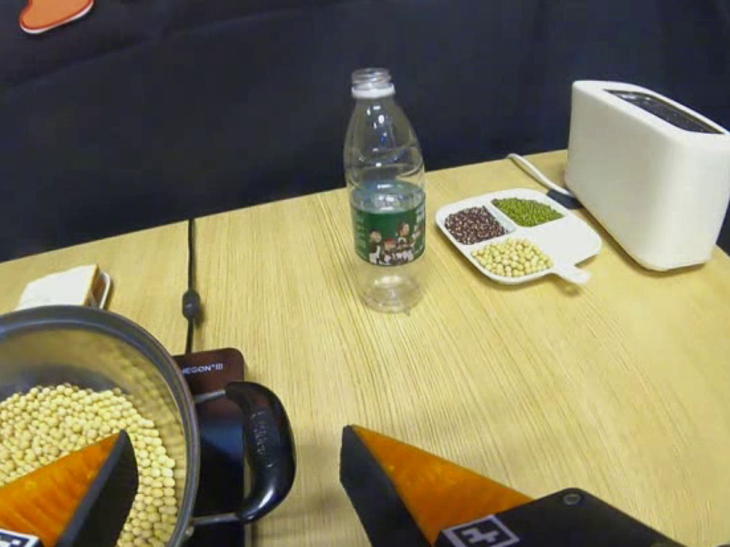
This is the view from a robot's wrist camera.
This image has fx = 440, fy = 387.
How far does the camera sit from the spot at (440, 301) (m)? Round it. 0.40
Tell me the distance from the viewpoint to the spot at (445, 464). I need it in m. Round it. 0.12
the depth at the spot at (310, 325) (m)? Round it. 0.39
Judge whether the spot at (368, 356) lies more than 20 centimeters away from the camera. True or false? true
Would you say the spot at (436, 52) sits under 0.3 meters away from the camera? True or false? false
